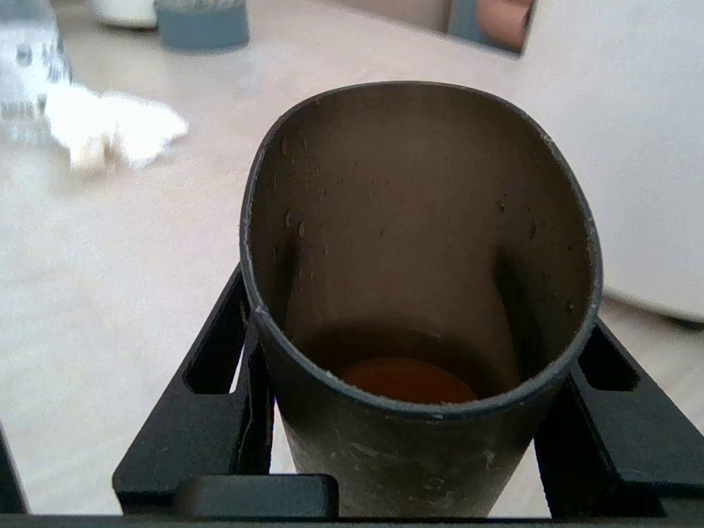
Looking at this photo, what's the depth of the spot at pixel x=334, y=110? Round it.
13 centimetres.
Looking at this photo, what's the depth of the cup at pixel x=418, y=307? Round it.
16 centimetres.
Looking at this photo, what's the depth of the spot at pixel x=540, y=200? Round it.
12 centimetres.
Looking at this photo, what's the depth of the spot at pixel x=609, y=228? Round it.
26 centimetres.
